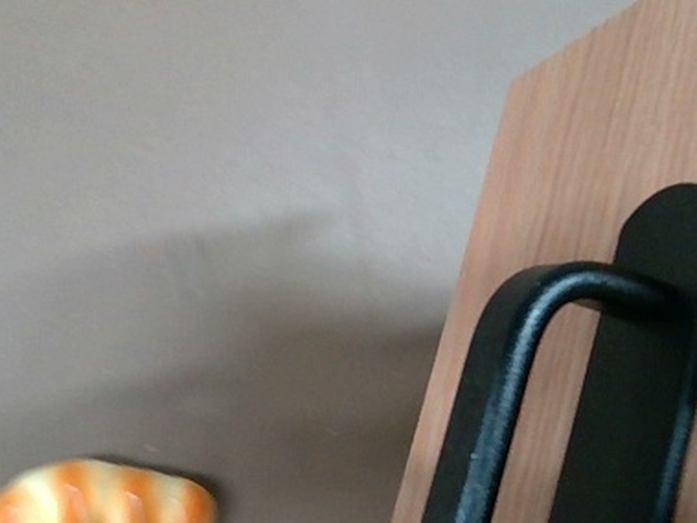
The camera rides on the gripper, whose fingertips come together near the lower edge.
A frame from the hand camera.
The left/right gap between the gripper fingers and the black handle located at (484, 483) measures 4.7 centimetres to the right.
